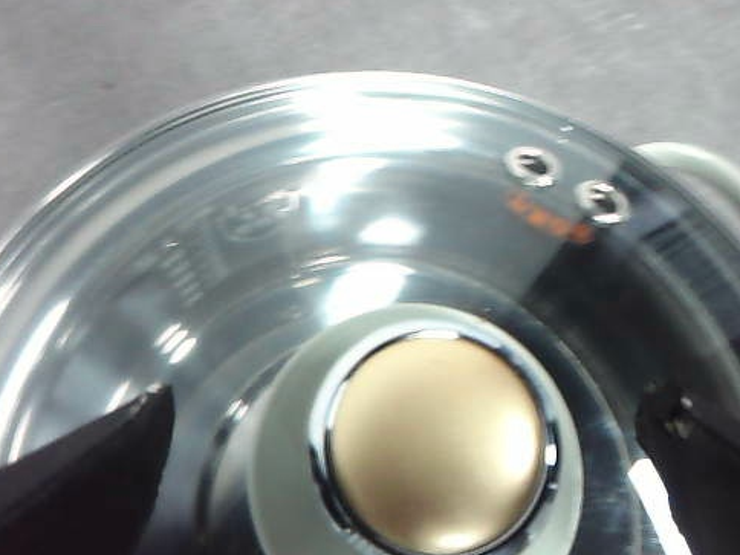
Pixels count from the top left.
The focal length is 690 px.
- Less than 57 millimetres from the camera: is that where the knob at <434, 471> is? True or false?
- False
- Which of these two is further from the camera: the point at <162, 90>, the point at <595, 205>? Use a full sentence.
- Ranking the point at <162, 90> and the point at <595, 205> by depth, the farther comes out as the point at <162, 90>.
- Is the point at <349, 63> nearer the camera than the point at <55, 379>, or is it the reverse? Use a full sentence.
- Out of the point at <349, 63> and the point at <55, 379>, closest to the camera is the point at <55, 379>.
- Order the point at <739, 482> and the point at <37, 168> by distance to the camera: which is closest? Use a full sentence.
- Between the point at <739, 482> and the point at <37, 168>, the one more in the foreground is the point at <739, 482>.
- What depth does the camera see the point at <314, 0> at, in millimeters? Use a full sentence.
- The point at <314, 0> has a depth from the camera of 414 millimetres.
